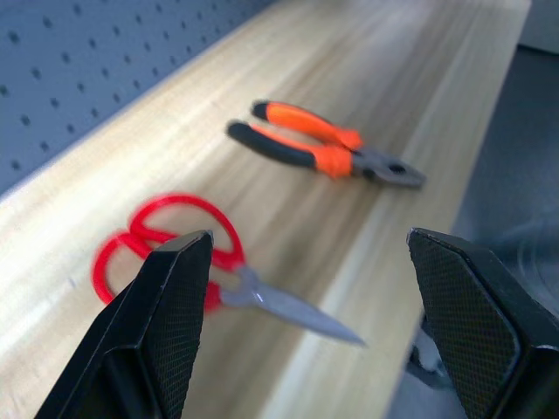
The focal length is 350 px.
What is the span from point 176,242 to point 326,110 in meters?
0.253

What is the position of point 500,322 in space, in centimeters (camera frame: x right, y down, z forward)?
(4.1, 2.1, 6.3)

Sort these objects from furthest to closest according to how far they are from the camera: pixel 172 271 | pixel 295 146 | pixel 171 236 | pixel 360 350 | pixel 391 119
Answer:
pixel 391 119
pixel 295 146
pixel 171 236
pixel 360 350
pixel 172 271

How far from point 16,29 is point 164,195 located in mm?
142

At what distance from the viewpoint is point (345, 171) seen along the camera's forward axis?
25.9 cm

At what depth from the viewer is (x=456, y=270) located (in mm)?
78

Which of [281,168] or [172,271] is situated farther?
[281,168]

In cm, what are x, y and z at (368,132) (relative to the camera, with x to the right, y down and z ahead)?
(7.6, -6.8, 29.6)

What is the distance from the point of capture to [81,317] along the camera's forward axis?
0.200 meters

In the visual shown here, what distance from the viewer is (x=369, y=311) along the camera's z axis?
0.206 meters

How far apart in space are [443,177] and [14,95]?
31.7 centimetres

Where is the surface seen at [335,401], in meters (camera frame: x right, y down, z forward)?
(0.029, 0.099, 0.177)

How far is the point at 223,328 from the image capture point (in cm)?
19.9

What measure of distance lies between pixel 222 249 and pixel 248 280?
30mm

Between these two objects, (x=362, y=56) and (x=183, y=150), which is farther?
(x=362, y=56)

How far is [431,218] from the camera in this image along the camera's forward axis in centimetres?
24.4

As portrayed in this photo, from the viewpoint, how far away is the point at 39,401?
0.174 meters

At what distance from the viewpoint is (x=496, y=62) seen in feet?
1.189

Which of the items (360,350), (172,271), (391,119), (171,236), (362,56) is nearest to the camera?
(172,271)

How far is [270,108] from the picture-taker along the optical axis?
29.3 cm

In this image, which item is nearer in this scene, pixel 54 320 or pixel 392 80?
pixel 54 320

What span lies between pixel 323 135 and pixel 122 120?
17.9cm

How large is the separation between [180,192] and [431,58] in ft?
0.990
